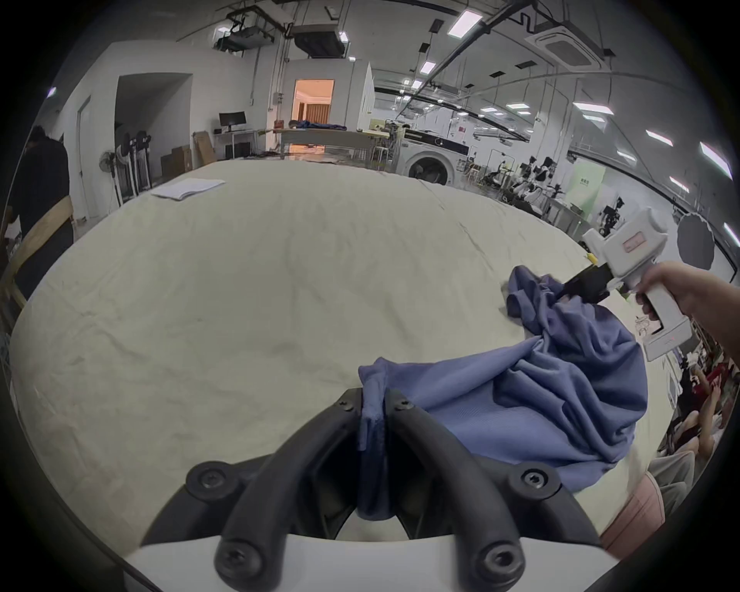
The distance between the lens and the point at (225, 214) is 0.310 metres.
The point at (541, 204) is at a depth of 3.877 metres.
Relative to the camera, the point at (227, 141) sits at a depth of 3.721 metres.
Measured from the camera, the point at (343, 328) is 0.186 metres away.
